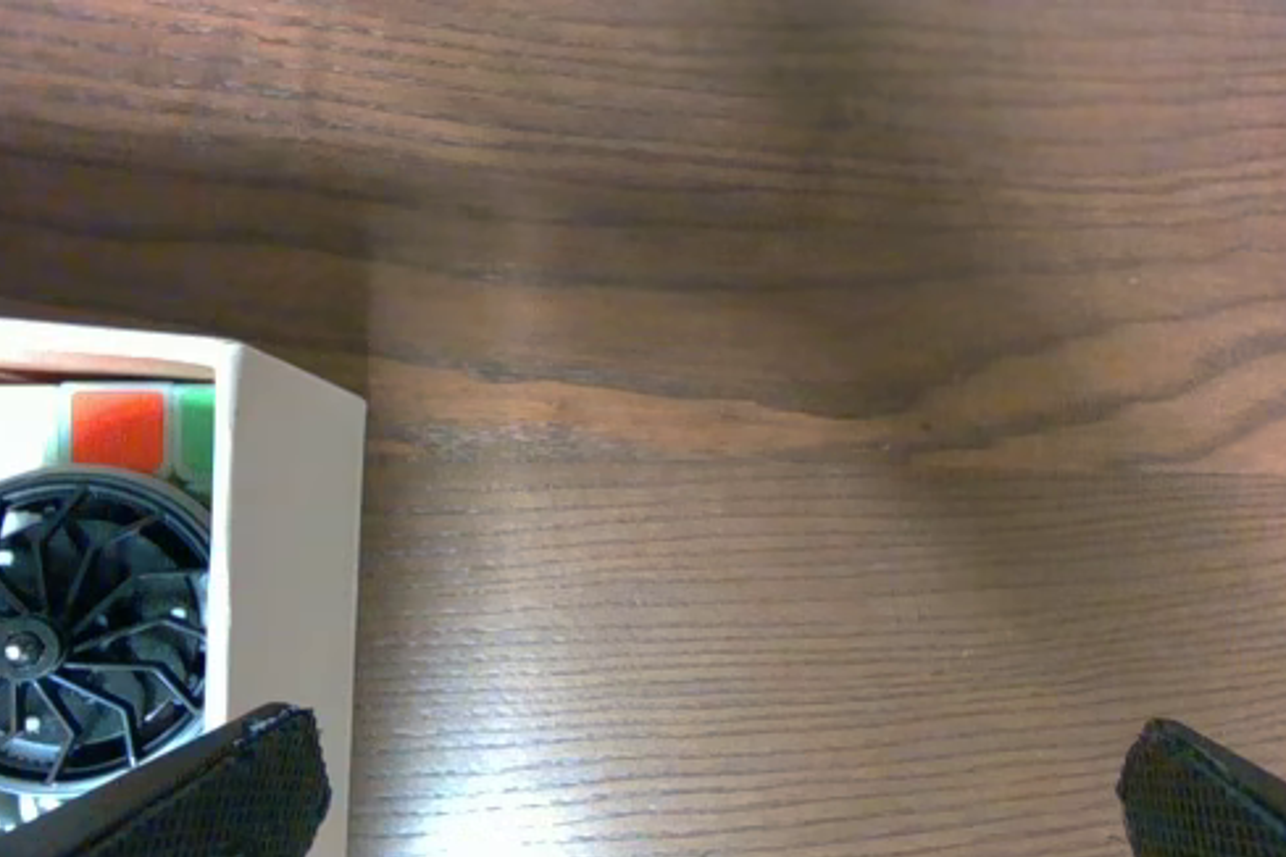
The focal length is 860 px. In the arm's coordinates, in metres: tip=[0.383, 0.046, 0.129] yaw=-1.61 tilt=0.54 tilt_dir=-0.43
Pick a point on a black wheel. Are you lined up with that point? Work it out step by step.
Black wheel: at (46, 603)
Spot straight below the gripper: (599, 633)
Gap right in the image ≈ -0.093 m
Gap up in the image ≈ 0.016 m
Image right, in the arm's axes = (cos(yaw), sin(yaw)) = (cos(-1.61), sin(-1.61)) = (-0.039, -0.999)
Image up, in the arm's axes = (-sin(yaw), cos(yaw)) = (0.999, -0.039)
Move = gap right · image right + gap up · image up = -0.093 · (-0.039, -0.999) + 0.016 · (0.999, -0.039) = (0.020, 0.092) m
Goal = tip + move = (0.383, 0.046) + (0.020, 0.092) = (0.403, 0.138) m
Distance to move = √(0.020² + 0.092²) = 0.094 m
Lined up (within 0.02 m)? 0.094 ≥ 0.02, so no
